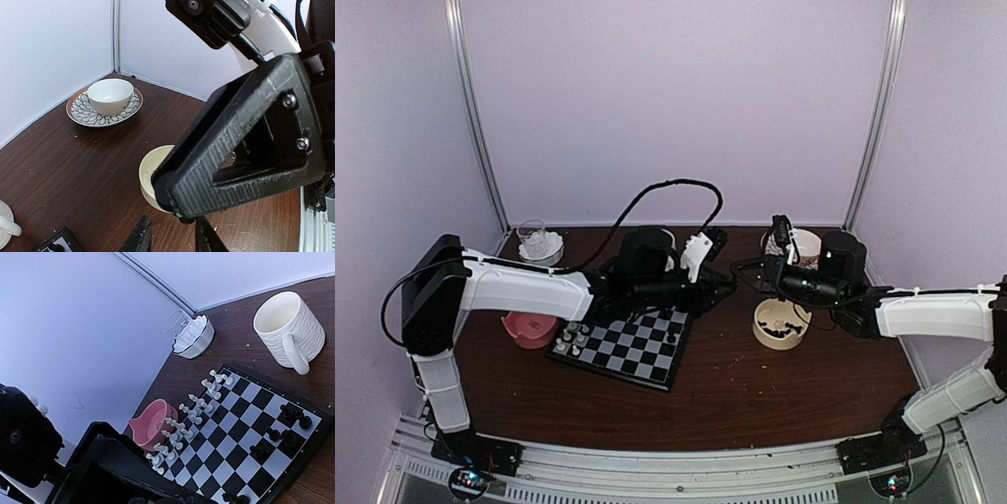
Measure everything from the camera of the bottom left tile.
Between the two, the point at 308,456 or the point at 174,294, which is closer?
the point at 308,456

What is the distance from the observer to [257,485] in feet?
0.89

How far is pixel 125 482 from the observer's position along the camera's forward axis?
5.18 inches

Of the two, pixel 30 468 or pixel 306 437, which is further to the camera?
pixel 306 437

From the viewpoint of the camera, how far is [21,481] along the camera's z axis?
93 millimetres

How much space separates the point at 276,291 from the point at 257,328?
0.769 feet

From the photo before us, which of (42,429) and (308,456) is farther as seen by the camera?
(308,456)

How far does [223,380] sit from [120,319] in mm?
474

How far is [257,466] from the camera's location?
0.29 meters

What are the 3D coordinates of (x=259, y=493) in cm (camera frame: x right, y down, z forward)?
(11.9, 14.6, 26.1)

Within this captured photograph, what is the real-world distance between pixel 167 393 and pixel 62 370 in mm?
347

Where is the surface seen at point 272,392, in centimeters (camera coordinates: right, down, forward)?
(16.4, 2.2, 34.3)

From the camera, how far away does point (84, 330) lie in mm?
732

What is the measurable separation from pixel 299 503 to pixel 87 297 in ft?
2.58

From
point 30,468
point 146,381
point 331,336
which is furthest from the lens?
point 146,381

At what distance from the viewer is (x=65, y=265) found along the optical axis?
2.260 ft

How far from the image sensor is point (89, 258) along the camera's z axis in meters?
0.72

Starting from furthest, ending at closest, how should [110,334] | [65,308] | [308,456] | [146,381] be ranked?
[146,381] → [110,334] → [65,308] → [308,456]

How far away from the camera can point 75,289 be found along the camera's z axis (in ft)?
2.33

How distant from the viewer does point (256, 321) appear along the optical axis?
0.36 meters

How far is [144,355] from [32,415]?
0.74m

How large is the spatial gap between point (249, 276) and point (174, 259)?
245 millimetres

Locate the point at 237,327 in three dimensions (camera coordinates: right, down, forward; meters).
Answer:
(0.174, -0.125, 0.561)
